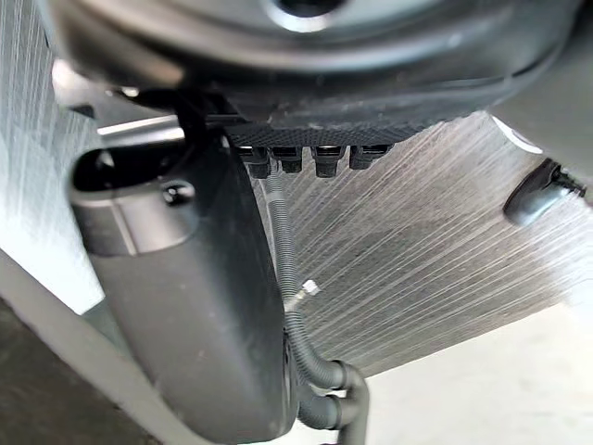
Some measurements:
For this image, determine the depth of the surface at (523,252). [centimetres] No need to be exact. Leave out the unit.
62

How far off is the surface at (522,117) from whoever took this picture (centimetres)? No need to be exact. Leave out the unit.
7

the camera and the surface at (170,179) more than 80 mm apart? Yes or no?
no

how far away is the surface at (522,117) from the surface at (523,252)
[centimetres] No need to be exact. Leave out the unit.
71

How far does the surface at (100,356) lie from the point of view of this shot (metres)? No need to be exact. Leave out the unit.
0.18

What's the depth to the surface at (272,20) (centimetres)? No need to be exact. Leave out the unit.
4

